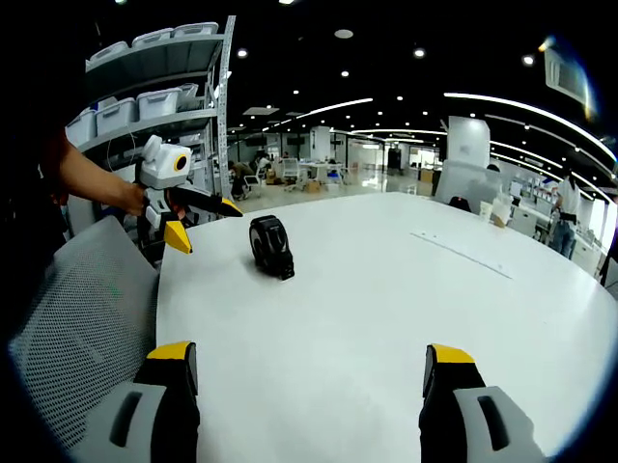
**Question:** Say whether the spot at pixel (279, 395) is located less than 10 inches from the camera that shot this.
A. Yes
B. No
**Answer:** A

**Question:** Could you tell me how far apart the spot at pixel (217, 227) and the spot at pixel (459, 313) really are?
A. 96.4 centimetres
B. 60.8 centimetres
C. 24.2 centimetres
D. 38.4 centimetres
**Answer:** B

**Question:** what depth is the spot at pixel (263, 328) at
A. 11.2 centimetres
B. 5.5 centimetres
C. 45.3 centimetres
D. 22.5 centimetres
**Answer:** D

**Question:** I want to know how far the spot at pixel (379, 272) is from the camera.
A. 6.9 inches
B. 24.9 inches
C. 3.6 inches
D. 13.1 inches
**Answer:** D

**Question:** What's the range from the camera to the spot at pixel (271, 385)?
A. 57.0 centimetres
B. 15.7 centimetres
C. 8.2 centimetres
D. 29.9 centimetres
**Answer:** B

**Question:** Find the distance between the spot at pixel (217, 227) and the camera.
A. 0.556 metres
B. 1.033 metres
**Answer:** A

